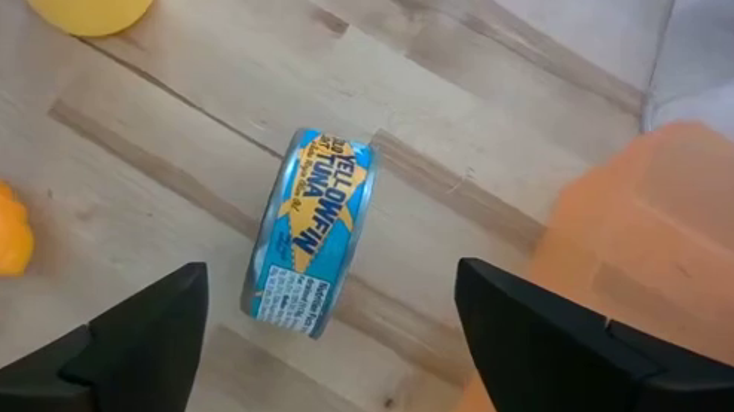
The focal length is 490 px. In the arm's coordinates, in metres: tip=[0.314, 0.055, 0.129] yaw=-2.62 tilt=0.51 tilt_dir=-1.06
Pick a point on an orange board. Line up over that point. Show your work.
Orange board: pixel (657, 238)
Where the gripper would land: (327, 283)
Offset right in the picture ≈ 0.186 m
Offset up in the picture ≈ 0.022 m
Picture right, in the arm's axes = (cos(yaw), sin(yaw)) = (cos(-2.62), sin(-2.62)) = (-0.867, -0.498)
Picture up, in the arm's axes = (-sin(yaw), cos(yaw)) = (0.498, -0.867)
Move = offset right × picture right + offset up × picture up = 0.186 × (-0.867, -0.498) + 0.022 × (0.498, -0.867) = (-0.150, -0.112) m
New position = tip + move = (0.314, 0.055) + (-0.150, -0.112) = (0.164, -0.057) m
Length of the move = √((-0.150)² + (-0.112)²) = 0.187 m
Lined up already (within 0.02 m)? 0.187 ≥ 0.02, so no
